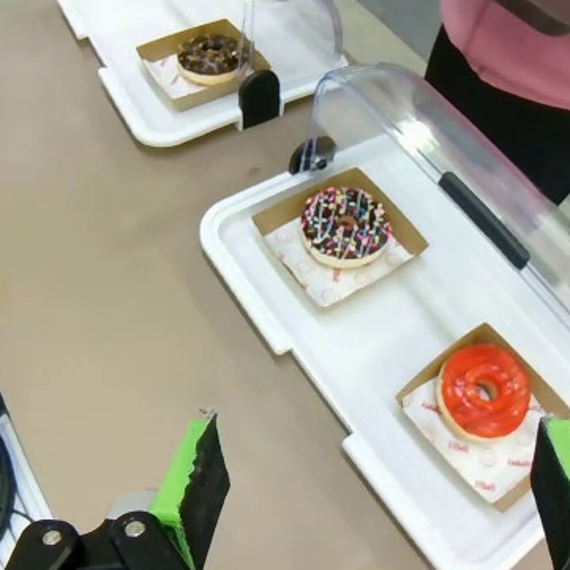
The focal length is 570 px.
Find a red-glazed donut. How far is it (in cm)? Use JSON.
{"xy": [483, 392], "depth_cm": 54.0}
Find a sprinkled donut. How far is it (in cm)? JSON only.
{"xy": [343, 223], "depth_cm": 58.8}
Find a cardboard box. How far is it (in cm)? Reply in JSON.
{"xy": [165, 48], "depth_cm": 71.6}
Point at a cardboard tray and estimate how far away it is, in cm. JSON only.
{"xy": [483, 333], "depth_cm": 55.6}
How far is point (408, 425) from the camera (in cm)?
51.9
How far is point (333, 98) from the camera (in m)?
0.524
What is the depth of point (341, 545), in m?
0.458
